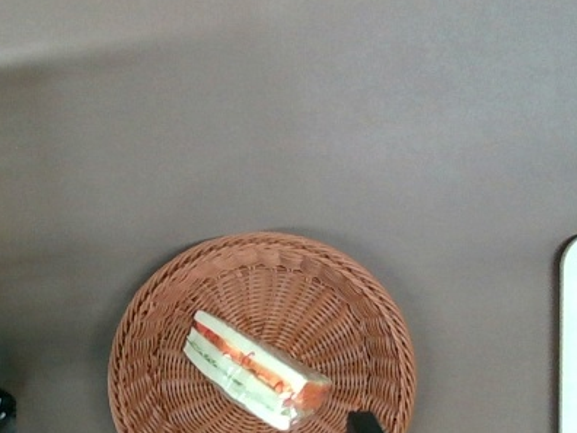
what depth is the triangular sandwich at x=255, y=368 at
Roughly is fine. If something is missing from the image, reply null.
Approximately 513 mm
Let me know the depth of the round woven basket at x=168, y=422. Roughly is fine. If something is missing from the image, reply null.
Approximately 569 mm
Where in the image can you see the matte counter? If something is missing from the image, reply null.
x=295, y=82
